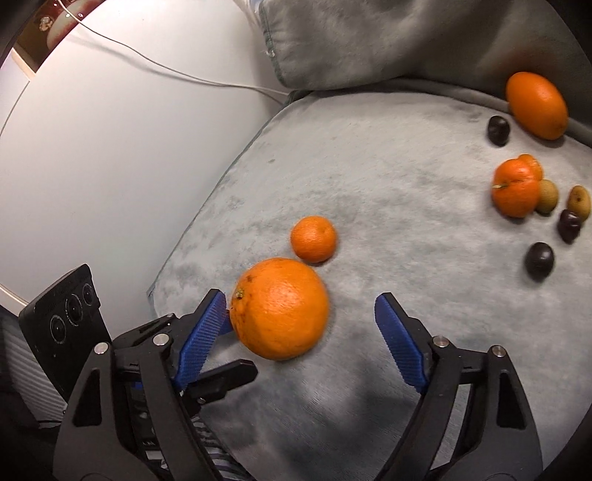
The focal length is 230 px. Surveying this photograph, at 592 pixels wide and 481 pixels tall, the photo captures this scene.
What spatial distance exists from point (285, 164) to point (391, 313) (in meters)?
0.224

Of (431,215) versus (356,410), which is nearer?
(356,410)

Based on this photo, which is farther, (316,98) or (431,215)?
(316,98)

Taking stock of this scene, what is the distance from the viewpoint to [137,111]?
221 mm

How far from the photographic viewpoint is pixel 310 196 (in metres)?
0.222

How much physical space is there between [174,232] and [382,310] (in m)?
0.330

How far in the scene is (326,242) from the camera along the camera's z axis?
0.169 meters

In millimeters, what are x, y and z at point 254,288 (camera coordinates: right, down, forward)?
(-26, 34, 135)

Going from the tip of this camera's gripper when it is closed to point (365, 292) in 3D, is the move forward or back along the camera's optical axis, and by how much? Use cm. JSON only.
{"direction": "forward", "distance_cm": 2.1}

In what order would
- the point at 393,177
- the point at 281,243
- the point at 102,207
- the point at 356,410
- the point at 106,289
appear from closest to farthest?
the point at 356,410 → the point at 393,177 → the point at 281,243 → the point at 102,207 → the point at 106,289

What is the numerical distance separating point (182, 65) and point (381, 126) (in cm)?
28.9

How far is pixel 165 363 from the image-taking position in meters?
0.059

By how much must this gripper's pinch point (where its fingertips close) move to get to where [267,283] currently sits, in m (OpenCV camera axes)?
(-0.019, -0.007, 0.004)

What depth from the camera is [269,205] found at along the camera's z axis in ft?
0.809

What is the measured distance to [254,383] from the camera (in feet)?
0.504

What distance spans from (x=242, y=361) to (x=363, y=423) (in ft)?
0.289

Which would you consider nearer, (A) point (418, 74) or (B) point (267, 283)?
(B) point (267, 283)

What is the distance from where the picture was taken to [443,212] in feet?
0.476

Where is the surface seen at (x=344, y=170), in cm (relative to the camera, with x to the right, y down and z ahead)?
(4.6, -6.3, 21.6)

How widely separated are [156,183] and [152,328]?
21.4 cm

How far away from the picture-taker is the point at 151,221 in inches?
11.58

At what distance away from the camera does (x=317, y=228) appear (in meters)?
0.171

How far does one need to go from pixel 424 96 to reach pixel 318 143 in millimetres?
149

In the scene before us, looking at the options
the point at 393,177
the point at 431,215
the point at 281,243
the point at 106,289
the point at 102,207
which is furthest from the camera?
the point at 106,289

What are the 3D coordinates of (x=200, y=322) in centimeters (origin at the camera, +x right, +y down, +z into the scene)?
(-4.0, 3.6, 8.2)

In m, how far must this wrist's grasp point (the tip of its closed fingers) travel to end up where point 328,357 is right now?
0.054

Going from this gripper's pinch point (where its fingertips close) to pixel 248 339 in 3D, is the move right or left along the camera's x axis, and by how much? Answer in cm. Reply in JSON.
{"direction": "left", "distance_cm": 3.2}
